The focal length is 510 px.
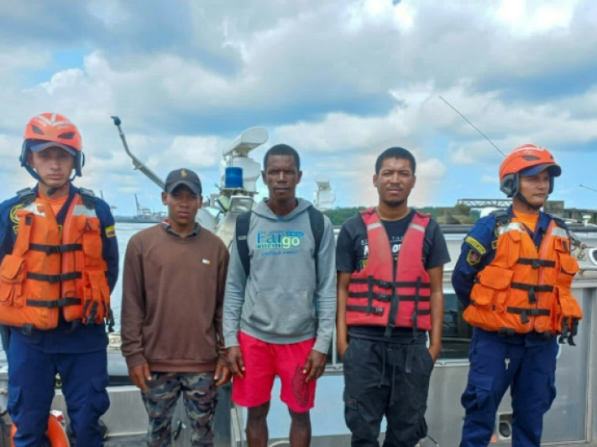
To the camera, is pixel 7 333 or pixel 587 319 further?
pixel 587 319

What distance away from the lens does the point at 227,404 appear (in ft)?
12.9

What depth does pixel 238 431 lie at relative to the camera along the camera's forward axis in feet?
12.3

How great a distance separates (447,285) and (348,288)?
1.37 m

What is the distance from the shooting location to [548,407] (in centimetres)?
315

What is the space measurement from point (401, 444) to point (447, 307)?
1615mm

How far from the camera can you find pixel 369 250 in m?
2.91

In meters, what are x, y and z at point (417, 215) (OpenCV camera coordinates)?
(0.69, -0.05, 3.00)

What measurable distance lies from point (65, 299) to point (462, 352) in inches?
120

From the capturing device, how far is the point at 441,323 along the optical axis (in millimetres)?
2904

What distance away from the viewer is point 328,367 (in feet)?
13.0

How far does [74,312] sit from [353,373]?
1540 millimetres

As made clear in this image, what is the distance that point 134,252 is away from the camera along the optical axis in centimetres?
290

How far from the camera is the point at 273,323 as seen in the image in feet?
9.24

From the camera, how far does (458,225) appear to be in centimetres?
553

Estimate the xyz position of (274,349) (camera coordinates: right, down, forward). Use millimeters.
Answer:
(-137, 708, 2884)

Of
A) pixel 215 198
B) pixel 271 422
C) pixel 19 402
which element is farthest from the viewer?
pixel 215 198

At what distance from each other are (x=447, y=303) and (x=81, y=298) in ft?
9.27

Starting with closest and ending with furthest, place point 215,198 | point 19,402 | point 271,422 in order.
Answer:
point 19,402 < point 271,422 < point 215,198

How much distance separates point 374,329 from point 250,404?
82 cm

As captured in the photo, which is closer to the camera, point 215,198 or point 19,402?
point 19,402

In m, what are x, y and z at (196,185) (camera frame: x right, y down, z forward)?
(-0.59, -0.22, 2.96)

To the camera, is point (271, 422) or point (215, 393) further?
point (271, 422)
